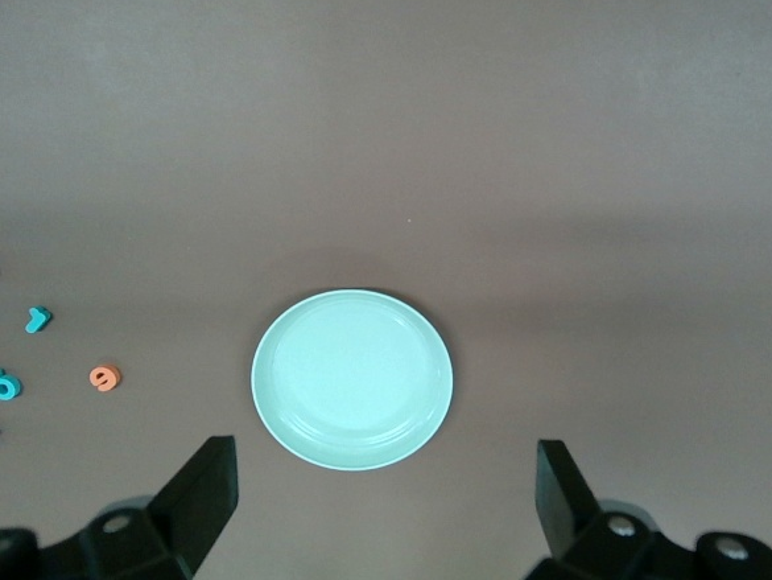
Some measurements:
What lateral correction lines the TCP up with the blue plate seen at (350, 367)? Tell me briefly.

2.5 inches to the left.

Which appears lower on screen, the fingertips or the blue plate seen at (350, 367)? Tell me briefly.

In the picture, the fingertips appear lower than the blue plate seen at (350, 367).

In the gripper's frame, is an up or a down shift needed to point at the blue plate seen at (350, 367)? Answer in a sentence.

Go down.

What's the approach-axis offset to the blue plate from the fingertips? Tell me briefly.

13.8 inches.

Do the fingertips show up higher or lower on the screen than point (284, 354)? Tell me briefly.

In the picture, the fingertips appear lower than point (284, 354).

